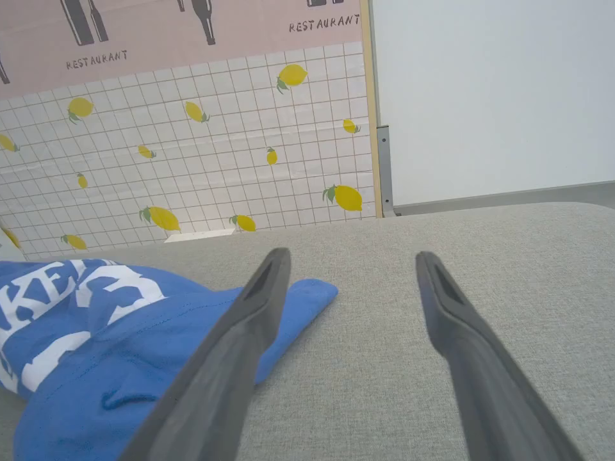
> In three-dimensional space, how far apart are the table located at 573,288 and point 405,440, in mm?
It comes to 203 millimeters.
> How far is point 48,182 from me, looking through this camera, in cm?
I'd say 94.0 centimeters.
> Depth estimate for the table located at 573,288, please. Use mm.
Depth: 249 millimeters.
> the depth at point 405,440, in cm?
That's 17.5 centimeters.
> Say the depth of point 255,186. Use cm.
That's 87.7 centimeters.
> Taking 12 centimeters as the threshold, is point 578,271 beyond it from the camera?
Yes
